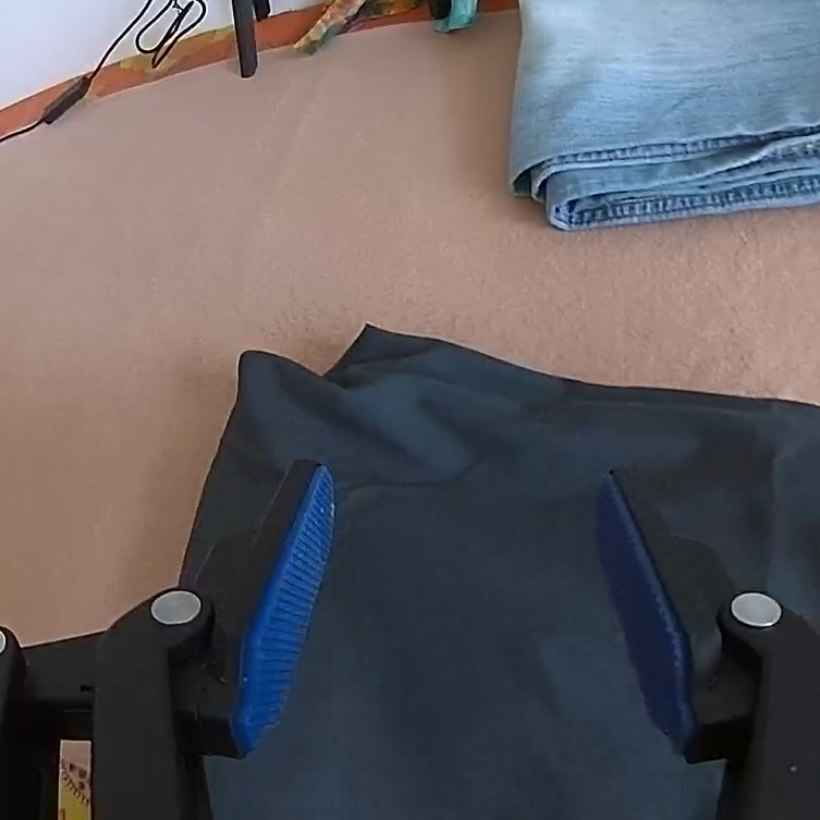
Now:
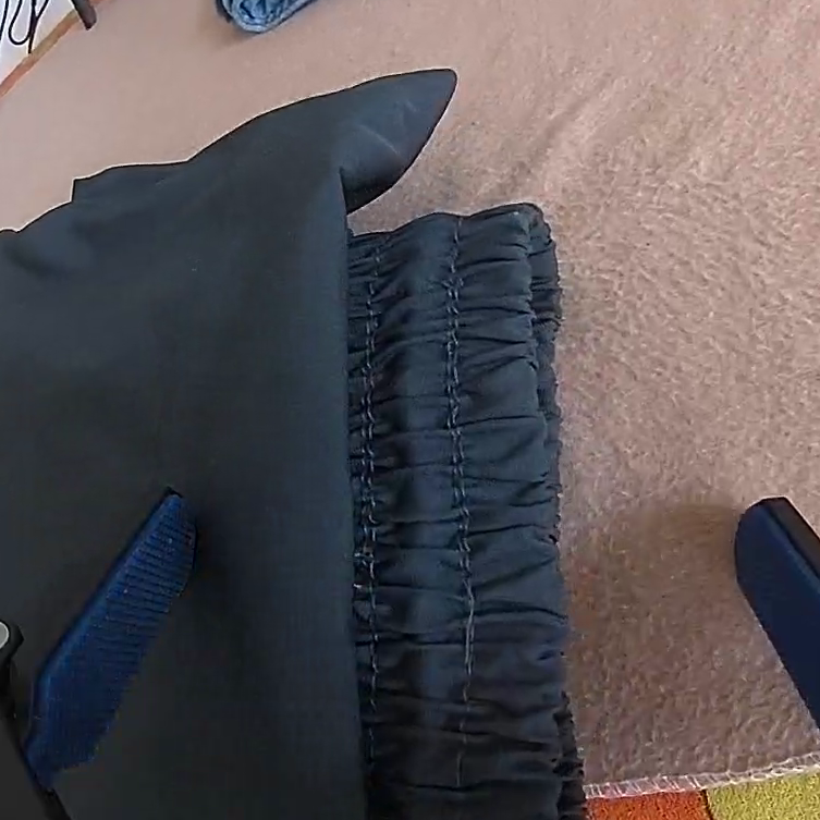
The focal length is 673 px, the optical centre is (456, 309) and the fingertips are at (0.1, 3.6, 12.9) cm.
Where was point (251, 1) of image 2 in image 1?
[572, 202]
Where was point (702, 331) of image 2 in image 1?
out of view
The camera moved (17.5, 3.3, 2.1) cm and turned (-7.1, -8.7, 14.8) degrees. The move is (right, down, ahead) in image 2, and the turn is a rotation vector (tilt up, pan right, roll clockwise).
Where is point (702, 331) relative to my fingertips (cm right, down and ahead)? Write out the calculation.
In image 1: out of view, so can't triangulate
Depth by eye ≈ 13.2 cm
Right of the camera ≈ 5.1 cm
Down from the camera ≈ 0.5 cm
Offset = (right, down, depth) - fingertips = (5.1, 0.5, 13.2) - (0.1, 3.6, 12.9) = (5.0, -3.1, 0.3) cm
Between the fingers? no
